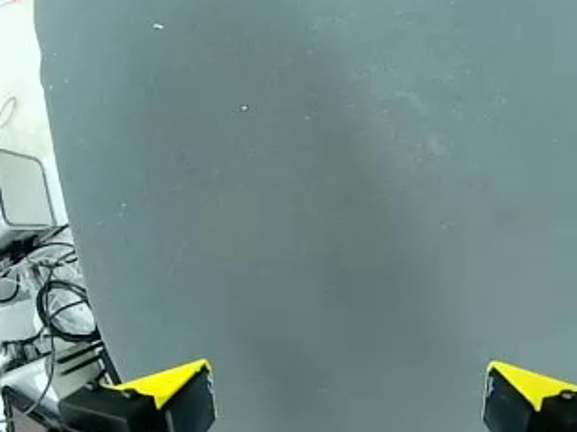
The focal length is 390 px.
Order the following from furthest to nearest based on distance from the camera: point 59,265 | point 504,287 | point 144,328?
point 59,265, point 144,328, point 504,287

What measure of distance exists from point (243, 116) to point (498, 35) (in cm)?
19.8

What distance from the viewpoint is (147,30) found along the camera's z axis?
26.7cm

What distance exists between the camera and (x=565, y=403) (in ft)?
0.200

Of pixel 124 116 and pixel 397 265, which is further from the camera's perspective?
pixel 124 116

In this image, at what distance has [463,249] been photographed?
0.233 metres

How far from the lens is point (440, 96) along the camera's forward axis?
0.239 metres

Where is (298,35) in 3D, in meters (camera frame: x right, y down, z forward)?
(0.004, -0.127, 0.252)

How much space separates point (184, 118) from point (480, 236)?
0.217 meters

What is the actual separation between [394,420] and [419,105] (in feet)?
0.712

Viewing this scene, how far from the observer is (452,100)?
9.35 inches

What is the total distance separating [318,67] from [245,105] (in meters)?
0.056

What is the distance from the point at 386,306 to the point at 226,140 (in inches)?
5.95

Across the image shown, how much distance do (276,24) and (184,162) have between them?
0.385 feet

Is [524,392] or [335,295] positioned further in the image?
[335,295]

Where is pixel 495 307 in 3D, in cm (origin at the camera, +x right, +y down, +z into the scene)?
(13.8, 6.3, 22.8)

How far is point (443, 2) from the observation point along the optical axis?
0.241 metres

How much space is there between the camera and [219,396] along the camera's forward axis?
24.7 cm

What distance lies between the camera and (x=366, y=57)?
0.246 metres

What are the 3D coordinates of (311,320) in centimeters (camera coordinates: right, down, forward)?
(1.4, 6.7, 24.2)

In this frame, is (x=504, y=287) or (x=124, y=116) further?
(x=124, y=116)

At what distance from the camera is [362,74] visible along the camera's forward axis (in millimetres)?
246

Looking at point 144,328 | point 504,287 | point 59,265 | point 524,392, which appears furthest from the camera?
point 59,265
